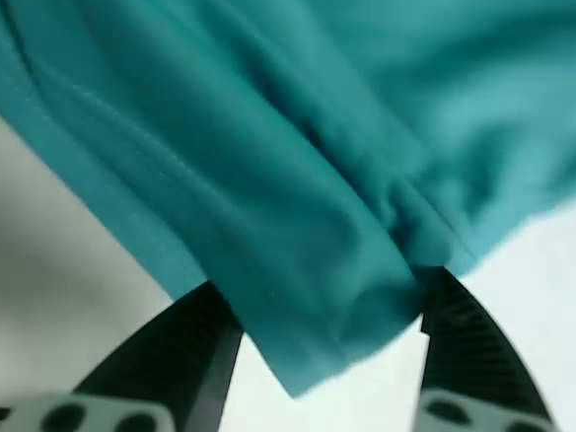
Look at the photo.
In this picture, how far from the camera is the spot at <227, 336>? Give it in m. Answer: ~0.107 meters
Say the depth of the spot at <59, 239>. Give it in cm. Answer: ~13.4 centimeters
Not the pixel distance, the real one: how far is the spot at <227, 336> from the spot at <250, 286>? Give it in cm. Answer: ~2.2 centimeters
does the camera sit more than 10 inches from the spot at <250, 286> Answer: no
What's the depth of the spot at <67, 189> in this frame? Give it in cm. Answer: ~12.9 centimeters
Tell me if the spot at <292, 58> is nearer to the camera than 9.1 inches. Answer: yes
